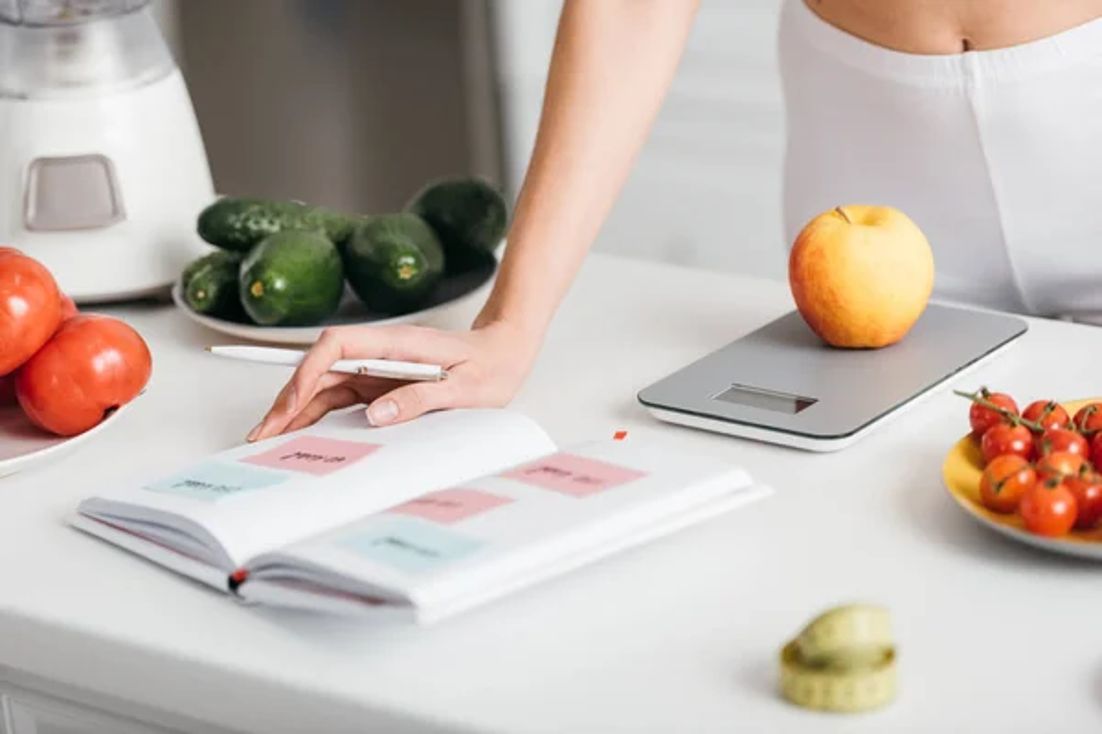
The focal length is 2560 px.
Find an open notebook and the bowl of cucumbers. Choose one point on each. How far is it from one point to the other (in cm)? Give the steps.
Open notebook: pixel (406, 509), depth ≈ 120.4 cm
Bowl of cucumbers: pixel (342, 261), depth ≈ 155.2 cm
Difference across the image ≈ 14.3 cm
Depth difference = 155.2 - 120.4 = 34.8 cm
Total distance = √(difference across the image² + depth difference²) = √(14.3² + 34.8²) = 37.6 cm
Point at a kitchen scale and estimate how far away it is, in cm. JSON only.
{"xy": [823, 378], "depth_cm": 138.8}
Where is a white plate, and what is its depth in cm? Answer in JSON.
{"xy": [349, 309], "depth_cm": 158.5}
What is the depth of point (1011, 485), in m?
1.182
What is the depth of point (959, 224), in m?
1.633
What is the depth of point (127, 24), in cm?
162.3
